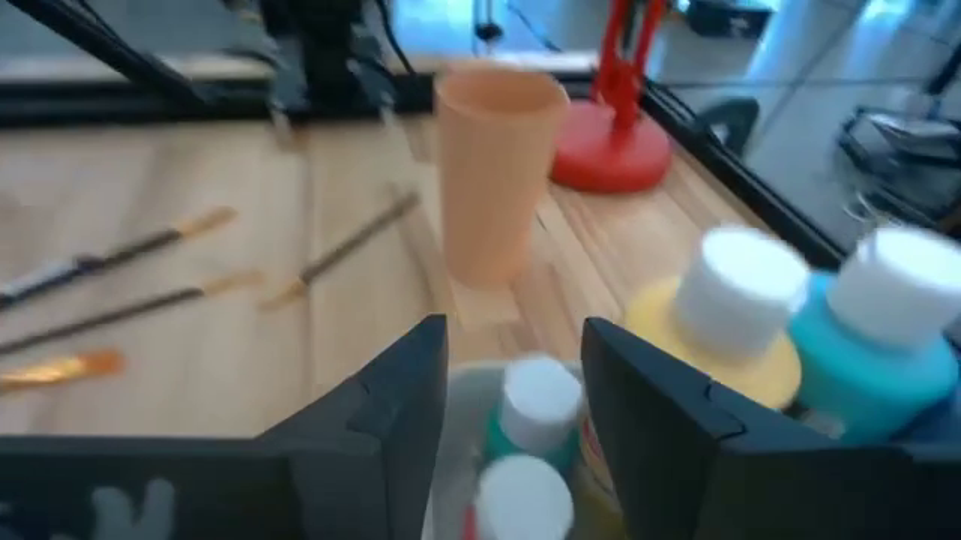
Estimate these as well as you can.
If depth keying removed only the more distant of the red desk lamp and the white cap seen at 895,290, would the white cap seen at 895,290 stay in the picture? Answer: yes
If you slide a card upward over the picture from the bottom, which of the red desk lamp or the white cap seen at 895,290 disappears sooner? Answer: the white cap
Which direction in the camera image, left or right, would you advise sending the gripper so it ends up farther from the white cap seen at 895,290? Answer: left
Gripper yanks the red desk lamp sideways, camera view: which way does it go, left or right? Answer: left
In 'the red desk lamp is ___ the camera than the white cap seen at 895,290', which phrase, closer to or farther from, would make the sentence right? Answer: farther from
